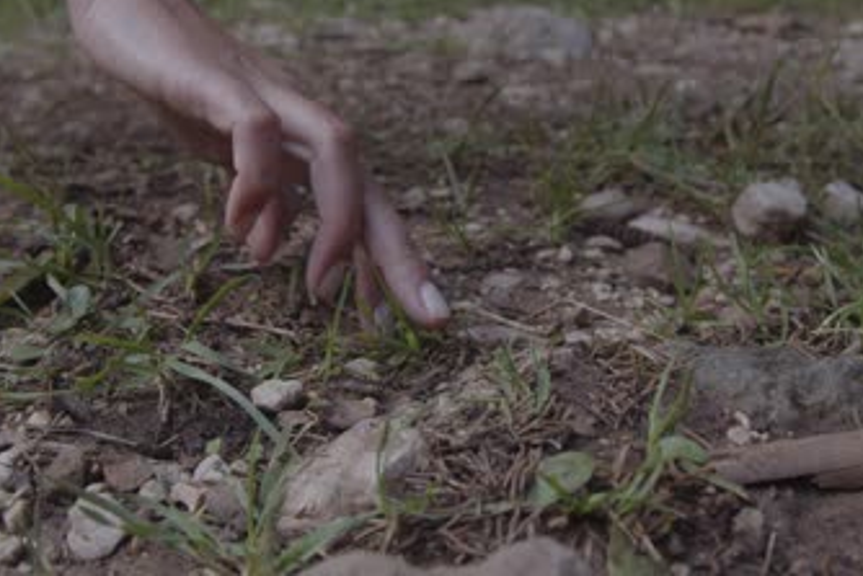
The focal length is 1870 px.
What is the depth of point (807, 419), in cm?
72.9
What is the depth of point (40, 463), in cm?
72.8
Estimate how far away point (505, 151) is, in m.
1.069
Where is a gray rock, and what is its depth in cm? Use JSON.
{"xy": [794, 388], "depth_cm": 73.8}
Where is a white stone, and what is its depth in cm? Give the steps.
Position in the image: (350, 473)
Edge pixels: (280, 520), (417, 430)
Apparent size = sqrt((417 - 280)^2 + (520 - 430)^2) = 164 px
True size: about 6.1 cm
Distance from the camera = focal length * true size / apparent size = 1870 * 6.1 / 164 = 69.6 cm
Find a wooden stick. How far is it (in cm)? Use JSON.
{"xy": [861, 455], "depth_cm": 69.9}
